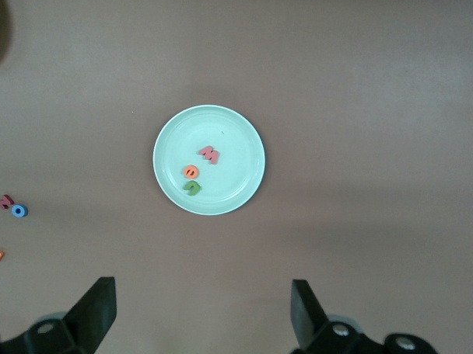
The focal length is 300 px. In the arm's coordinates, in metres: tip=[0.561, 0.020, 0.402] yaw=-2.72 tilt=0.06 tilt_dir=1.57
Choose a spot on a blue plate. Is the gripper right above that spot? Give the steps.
Blue plate: pixel (228, 182)
Spot straight below the gripper: (223, 171)
Gap right in the image ≈ 0.008 m
Gap up in the image ≈ -0.022 m
Image right, in the arm's axes = (cos(yaw), sin(yaw)) = (cos(-2.72), sin(-2.72)) = (-0.912, -0.409)
Image up, in the arm's axes = (-sin(yaw), cos(yaw)) = (0.409, -0.912)
Move = gap right · image right + gap up · image up = 0.008 · (-0.912, -0.409) + (-0.022) · (0.409, -0.912) = (-0.016, 0.017) m
Target = tip + move = (0.561, 0.020) + (-0.016, 0.017) = (0.545, 0.037) m
Distance to move = √((-0.016)² + 0.017²) = 0.023 m
Lined up (within 0.02 m)? 0.023 ≥ 0.02, so no
